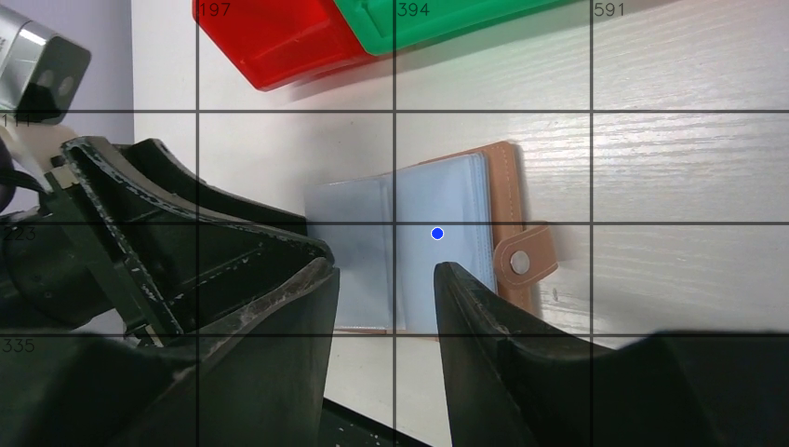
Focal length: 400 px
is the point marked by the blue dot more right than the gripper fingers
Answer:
Yes.
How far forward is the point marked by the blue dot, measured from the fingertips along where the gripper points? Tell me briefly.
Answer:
Estimated 60 millimeters.
